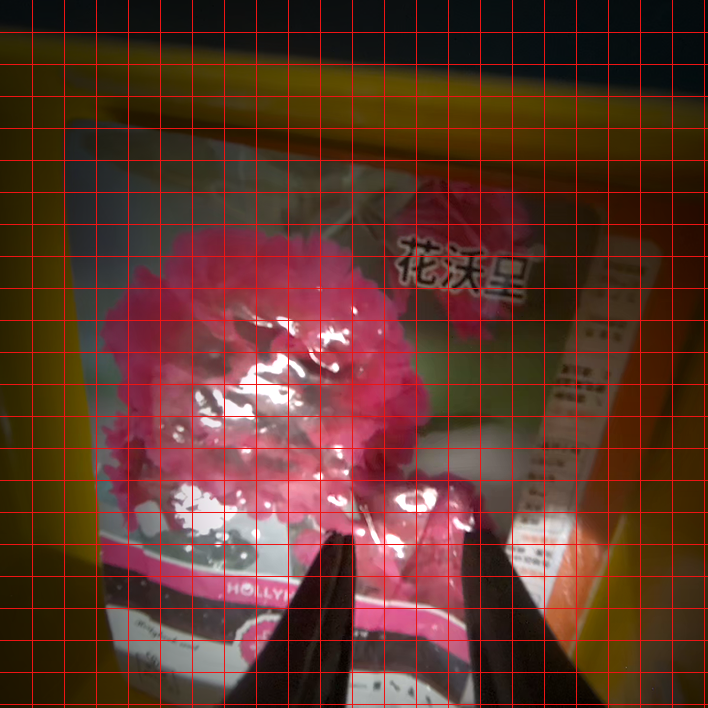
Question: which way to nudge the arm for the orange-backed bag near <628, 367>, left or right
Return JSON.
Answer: {"result": "right"}

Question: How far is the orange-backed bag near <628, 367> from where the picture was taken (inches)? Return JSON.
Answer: {"result_in": 3.5}

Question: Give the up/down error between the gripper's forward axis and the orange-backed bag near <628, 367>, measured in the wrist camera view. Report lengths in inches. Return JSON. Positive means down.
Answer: {"down_in": -1.7}

